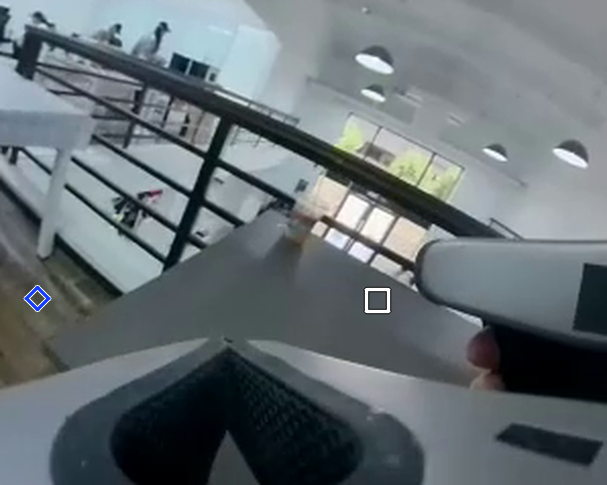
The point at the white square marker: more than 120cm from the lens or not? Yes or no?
No

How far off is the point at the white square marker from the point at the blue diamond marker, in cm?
Around 129cm

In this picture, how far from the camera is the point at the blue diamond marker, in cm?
Around 99cm

